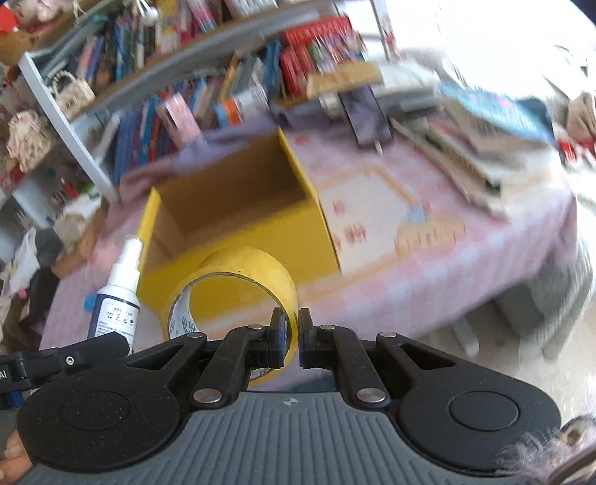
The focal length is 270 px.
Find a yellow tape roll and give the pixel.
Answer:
(238,283)

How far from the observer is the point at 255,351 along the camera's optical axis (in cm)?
9.1

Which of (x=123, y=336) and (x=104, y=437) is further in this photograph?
(x=123, y=336)

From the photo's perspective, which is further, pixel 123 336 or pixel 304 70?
pixel 304 70

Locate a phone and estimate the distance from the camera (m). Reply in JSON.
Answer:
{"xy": [367, 115], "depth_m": 0.513}

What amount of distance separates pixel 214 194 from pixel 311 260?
0.244 metres

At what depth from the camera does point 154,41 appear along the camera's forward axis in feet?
1.823

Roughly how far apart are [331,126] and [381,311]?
0.485 m

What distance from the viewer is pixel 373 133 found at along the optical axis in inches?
19.76

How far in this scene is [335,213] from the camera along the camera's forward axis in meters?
0.428

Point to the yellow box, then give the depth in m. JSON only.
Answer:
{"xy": [238, 208], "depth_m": 0.505}

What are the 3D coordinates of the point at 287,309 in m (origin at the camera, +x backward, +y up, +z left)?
(-0.124, -0.028, 0.000)

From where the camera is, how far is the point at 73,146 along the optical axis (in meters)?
0.599

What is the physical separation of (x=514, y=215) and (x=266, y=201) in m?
0.421

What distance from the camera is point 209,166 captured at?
1.441 feet

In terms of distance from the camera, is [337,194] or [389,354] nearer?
[389,354]

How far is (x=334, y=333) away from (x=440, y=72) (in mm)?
1083

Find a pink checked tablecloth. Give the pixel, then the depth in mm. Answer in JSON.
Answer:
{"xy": [447, 261], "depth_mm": 309}

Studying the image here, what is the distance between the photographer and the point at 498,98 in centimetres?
35.5

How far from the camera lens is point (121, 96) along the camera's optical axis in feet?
2.508

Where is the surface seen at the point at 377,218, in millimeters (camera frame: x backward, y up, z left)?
(-393, 44, -131)
